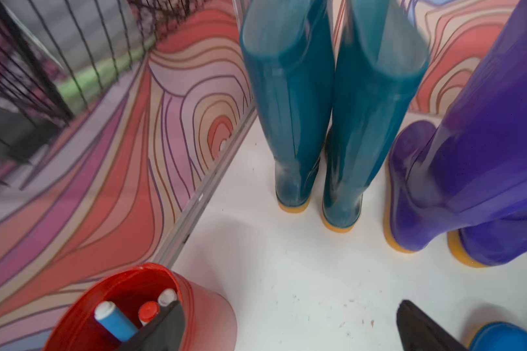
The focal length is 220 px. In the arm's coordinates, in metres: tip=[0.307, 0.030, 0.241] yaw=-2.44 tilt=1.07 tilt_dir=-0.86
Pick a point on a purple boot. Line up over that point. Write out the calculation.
Purple boot: pixel (510, 152)
Where the gripper would land: (292, 338)
Offset right in the image ≈ 0.147 m
Offset up in the image ≈ 0.088 m
Image right, in the arm's axes = (cos(yaw), sin(yaw)) = (cos(-2.44), sin(-2.44)) = (-0.764, -0.645)
Image up, in the arm's axes = (-sin(yaw), cos(yaw)) = (0.645, -0.764)
Move = offset right × image right + offset up × image up = 0.147 × (-0.764, -0.645) + 0.088 × (0.645, -0.764) = (-0.056, -0.162) m
New position = tip + move = (0.307, 0.030) + (-0.056, -0.162) = (0.251, -0.132) m
Distance to move = √((-0.056)² + (-0.162)²) = 0.171 m
Lined up to begin with (within 0.02 m)? 0.171 ≥ 0.02, so no
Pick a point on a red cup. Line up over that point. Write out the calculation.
Red cup: pixel (81, 344)
Where the gripper would land: (292, 338)
Offset right in the image ≈ -0.172 m
Offset up in the image ≈ -0.008 m
Image right, in the arm's axes = (cos(yaw), sin(yaw)) = (cos(-2.44), sin(-2.44)) = (-0.764, -0.645)
Image up, in the arm's axes = (-sin(yaw), cos(yaw)) = (0.645, -0.764)
Move = offset right × image right + offset up × image up = -0.172 × (-0.764, -0.645) + (-0.008) × (0.645, -0.764) = (0.126, 0.117) m
New position = tip + move = (0.307, 0.030) + (0.126, 0.117) = (0.433, 0.147) m
Distance to move = √(0.126² + 0.117²) = 0.172 m
Lined up to begin with (within 0.02 m)? 0.172 ≥ 0.02, so no
